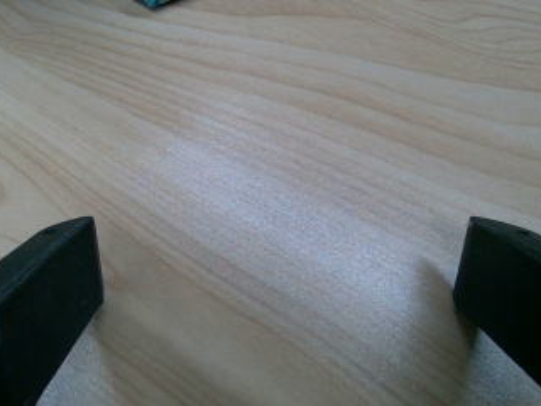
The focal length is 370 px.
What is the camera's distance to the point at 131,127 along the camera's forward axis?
0.401 ft

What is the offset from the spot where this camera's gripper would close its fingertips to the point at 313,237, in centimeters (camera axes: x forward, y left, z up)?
(-0.6, -1.2, -0.3)

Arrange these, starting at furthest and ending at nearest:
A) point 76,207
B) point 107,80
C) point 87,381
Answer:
point 107,80 > point 76,207 > point 87,381

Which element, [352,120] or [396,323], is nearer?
[396,323]

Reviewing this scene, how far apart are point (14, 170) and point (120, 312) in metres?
0.06

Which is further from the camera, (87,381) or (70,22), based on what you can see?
(70,22)

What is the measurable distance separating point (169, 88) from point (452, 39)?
10.8 cm

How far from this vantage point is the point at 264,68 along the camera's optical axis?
5.34 inches

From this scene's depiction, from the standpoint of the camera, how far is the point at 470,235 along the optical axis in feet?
0.27

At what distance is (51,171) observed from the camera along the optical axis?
114 millimetres

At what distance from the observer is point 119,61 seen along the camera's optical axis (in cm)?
13.7

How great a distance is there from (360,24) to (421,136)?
56 millimetres

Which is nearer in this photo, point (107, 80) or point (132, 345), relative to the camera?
point (132, 345)

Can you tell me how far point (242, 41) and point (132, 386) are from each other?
12.3 centimetres

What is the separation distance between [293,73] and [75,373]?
0.381ft

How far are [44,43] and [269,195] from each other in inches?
4.48

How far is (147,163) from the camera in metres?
0.12

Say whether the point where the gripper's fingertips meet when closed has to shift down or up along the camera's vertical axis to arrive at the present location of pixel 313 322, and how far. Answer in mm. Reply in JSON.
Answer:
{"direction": "down", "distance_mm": 24}

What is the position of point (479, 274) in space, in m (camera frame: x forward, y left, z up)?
(0.080, -0.043, -0.015)

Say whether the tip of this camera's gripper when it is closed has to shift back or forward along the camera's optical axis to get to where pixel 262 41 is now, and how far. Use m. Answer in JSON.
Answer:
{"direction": "forward", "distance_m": 0.029}

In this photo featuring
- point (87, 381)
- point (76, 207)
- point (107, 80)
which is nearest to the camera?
point (87, 381)

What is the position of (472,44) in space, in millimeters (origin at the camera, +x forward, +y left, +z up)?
(144, -76, 60)

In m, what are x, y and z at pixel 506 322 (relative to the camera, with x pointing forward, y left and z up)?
(0.074, -0.046, -0.023)

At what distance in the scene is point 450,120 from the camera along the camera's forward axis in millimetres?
126

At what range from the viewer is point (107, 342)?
9.1 centimetres

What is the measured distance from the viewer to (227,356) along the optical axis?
0.09 metres

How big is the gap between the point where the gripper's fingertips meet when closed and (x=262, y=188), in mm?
11
